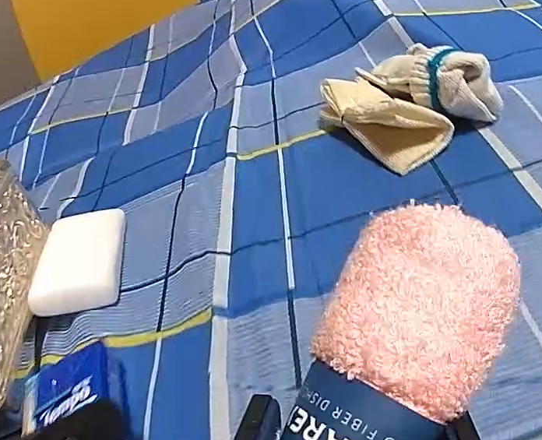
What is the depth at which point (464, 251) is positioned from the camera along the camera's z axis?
0.10 m

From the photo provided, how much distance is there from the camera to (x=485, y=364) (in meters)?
0.10

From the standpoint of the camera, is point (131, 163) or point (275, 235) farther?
point (131, 163)

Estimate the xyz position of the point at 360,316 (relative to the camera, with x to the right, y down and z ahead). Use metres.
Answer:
(0.020, 0.021, 0.103)

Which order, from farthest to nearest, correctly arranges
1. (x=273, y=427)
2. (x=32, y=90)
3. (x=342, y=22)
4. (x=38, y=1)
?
1. (x=38, y=1)
2. (x=32, y=90)
3. (x=342, y=22)
4. (x=273, y=427)

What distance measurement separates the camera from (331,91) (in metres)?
0.33

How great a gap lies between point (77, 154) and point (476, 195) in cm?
52.0

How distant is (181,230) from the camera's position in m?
0.32

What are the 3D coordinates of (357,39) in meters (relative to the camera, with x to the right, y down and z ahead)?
(0.082, -0.186, 0.459)

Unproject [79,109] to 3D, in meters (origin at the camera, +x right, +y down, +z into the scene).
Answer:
(-0.295, -0.172, 0.676)

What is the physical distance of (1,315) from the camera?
23.7 centimetres

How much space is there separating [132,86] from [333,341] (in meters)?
0.70

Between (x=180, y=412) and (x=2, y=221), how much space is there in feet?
0.58

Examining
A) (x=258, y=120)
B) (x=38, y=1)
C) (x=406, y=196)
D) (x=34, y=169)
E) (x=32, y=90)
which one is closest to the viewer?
(x=406, y=196)

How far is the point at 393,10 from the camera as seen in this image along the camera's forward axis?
0.45m

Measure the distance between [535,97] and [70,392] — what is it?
334 mm

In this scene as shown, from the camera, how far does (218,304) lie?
24.4 centimetres

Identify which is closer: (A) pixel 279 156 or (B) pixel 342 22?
(A) pixel 279 156

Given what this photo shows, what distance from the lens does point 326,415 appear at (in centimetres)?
9.5

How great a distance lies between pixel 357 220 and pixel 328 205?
0.03m

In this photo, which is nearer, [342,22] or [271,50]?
[342,22]

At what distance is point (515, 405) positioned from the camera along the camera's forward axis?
13.9 cm

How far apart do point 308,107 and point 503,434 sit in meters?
0.31
